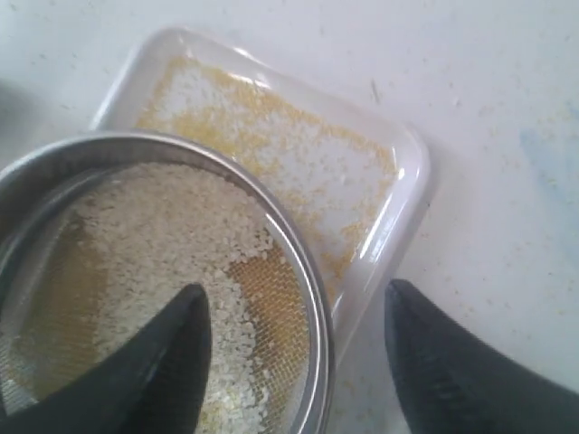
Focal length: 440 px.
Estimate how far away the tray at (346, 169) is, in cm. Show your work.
Actual size ≈ 20.6 cm
Opposite edges: (154, 34), (395, 266)
Size in the image = √((395 - 154)² + (266 - 34)²) = 335 px
Distance from the camera = focal length · actual size / size in the image = 440 · 20.6 / 335 = 27.1 cm
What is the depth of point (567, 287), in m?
0.235
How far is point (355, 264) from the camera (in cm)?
24.7
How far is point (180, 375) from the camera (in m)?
0.093
